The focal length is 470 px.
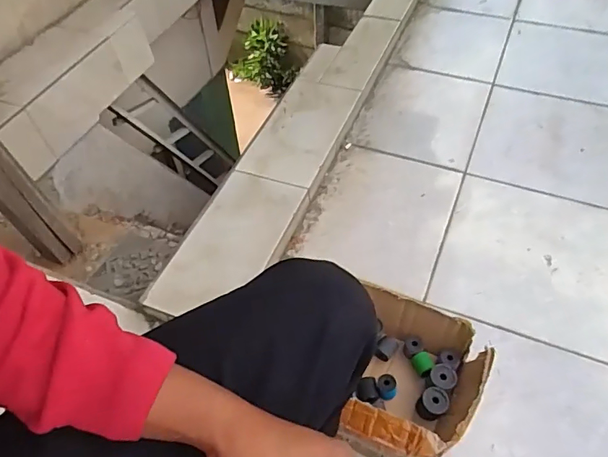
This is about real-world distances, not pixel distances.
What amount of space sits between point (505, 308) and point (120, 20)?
1605 mm

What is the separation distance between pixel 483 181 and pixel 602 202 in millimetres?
272

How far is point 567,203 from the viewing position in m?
1.133

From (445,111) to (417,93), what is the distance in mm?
117

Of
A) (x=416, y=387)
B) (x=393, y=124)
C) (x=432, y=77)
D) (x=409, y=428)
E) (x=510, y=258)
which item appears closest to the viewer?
(x=409, y=428)

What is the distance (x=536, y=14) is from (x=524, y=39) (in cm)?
14.3

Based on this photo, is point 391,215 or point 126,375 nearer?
point 126,375

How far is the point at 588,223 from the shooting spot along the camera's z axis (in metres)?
1.091

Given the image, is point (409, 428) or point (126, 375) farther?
point (409, 428)

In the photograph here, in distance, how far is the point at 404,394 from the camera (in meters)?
0.862

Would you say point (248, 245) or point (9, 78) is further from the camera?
point (9, 78)

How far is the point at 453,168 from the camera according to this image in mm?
1225

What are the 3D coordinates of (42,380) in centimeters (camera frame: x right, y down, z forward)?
(-20.0, 11.6, 36.2)

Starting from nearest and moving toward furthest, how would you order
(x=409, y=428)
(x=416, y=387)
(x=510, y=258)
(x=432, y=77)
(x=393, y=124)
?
1. (x=409, y=428)
2. (x=416, y=387)
3. (x=510, y=258)
4. (x=393, y=124)
5. (x=432, y=77)

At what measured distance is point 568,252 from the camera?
104.2 cm

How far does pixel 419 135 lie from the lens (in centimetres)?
132.1

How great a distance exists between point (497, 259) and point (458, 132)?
42.4cm

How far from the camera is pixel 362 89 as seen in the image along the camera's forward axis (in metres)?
1.369

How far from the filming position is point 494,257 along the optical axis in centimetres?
103.8

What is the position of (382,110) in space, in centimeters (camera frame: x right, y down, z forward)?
(23.0, -34.5, 139.3)

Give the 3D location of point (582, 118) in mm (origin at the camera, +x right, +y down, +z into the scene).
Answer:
(778, -306, 1326)

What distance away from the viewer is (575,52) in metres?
1.512

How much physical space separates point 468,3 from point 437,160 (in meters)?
0.853
